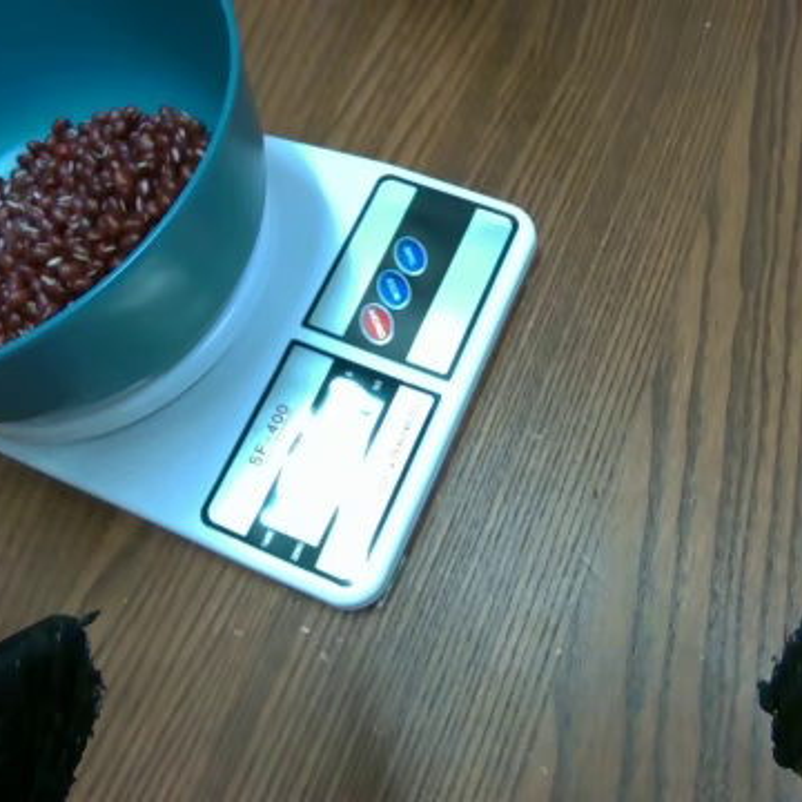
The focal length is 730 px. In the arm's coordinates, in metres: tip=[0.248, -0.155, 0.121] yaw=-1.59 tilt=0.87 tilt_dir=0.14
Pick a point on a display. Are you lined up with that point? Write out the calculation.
Display: pixel (337, 446)
Going straight down, the gripper lands at: (526, 689)
Offset right in the image ≈ -0.057 m
Offset up in the image ≈ 0.073 m
Image right, in the arm's axes = (cos(yaw), sin(yaw)) = (cos(-1.59), sin(-1.59)) = (-0.019, -1.000)
Image up, in the arm's axes = (-sin(yaw), cos(yaw)) = (1.000, -0.019)
Move = offset right × image right + offset up × image up = -0.057 × (-0.019, -1.000) + 0.073 × (1.000, -0.019) = (0.074, 0.056) m
Goal = tip + move = (0.248, -0.155) + (0.074, 0.056) = (0.322, -0.099) m
Length of the move = √(0.074² + 0.056²) = 0.093 m
Lined up (within 0.02 m)? 0.093 ≥ 0.02, so no
